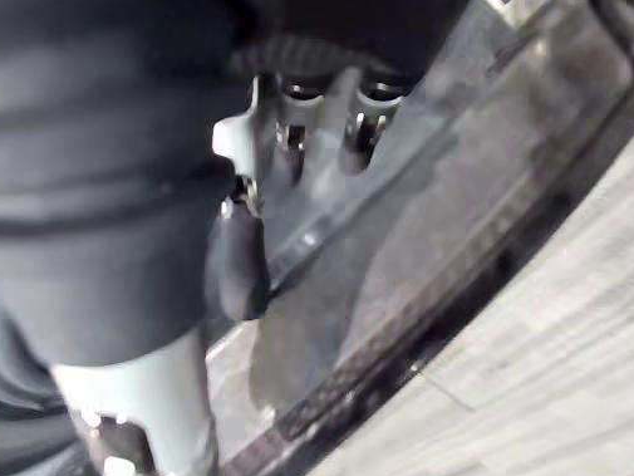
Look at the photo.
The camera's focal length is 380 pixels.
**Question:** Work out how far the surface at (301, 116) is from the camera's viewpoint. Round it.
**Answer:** It's 5 inches away.

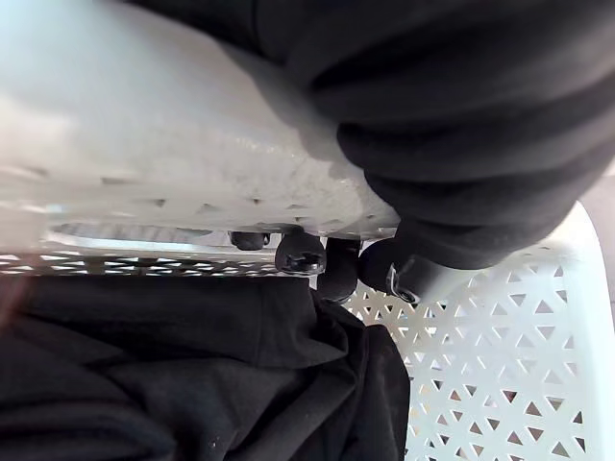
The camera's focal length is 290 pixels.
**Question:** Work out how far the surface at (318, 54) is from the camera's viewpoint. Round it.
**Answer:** It's 2 inches away.

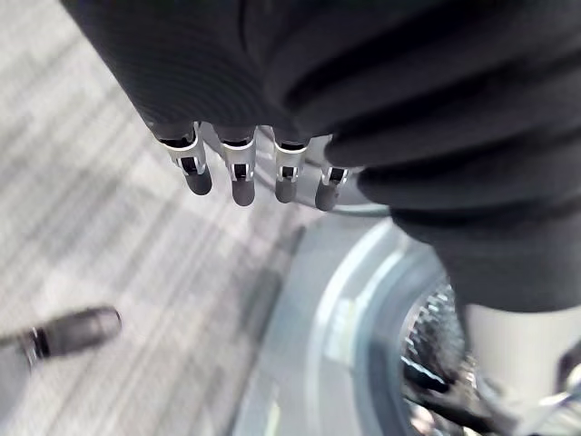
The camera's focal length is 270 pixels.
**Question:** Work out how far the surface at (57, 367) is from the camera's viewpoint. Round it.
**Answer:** It's 18 inches away.

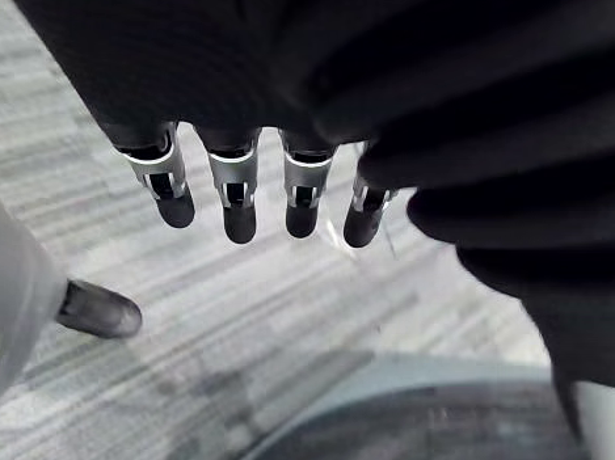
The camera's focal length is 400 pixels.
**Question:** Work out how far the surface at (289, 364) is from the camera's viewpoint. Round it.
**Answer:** It's 26 inches away.

